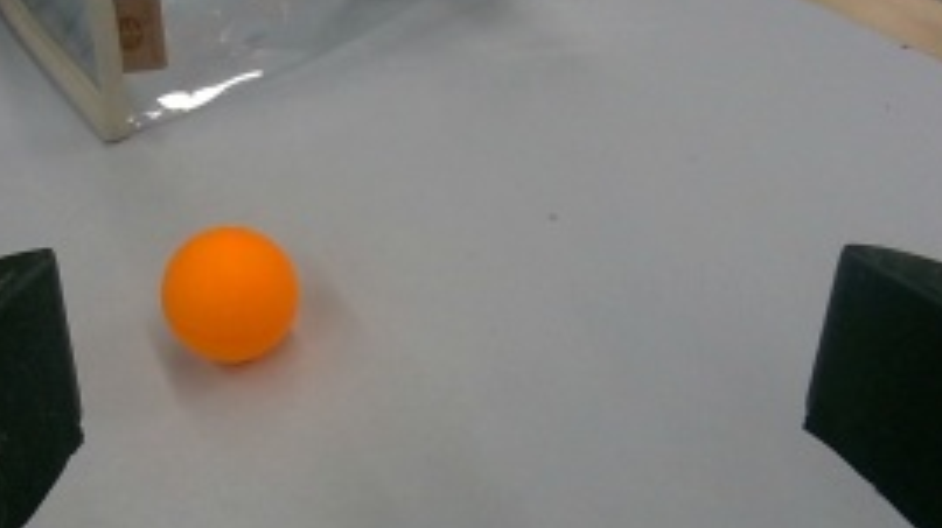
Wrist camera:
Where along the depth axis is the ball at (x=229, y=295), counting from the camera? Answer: Approx. 0.212 m.
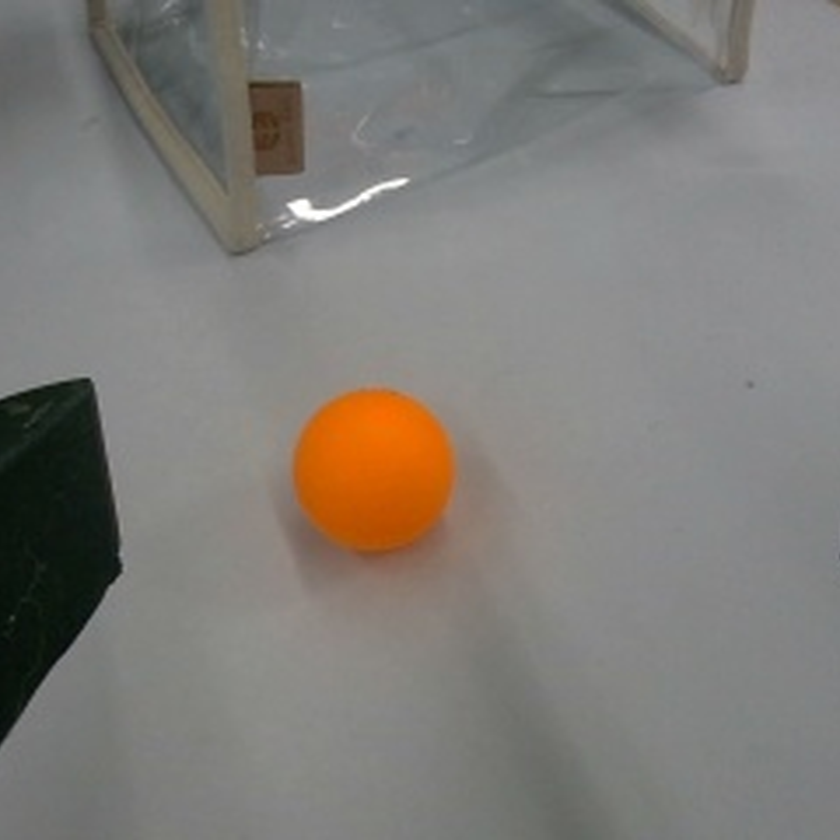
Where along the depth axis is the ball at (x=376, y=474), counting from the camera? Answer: Approx. 0.176 m.
